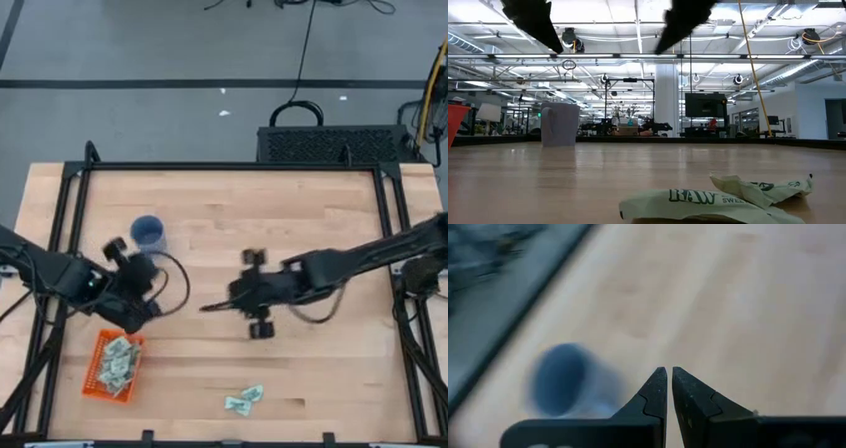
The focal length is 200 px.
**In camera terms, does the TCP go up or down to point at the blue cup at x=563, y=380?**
Down

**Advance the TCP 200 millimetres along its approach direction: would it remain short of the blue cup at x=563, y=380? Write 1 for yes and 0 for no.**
0

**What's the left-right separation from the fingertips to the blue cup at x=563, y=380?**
Left 118 millimetres

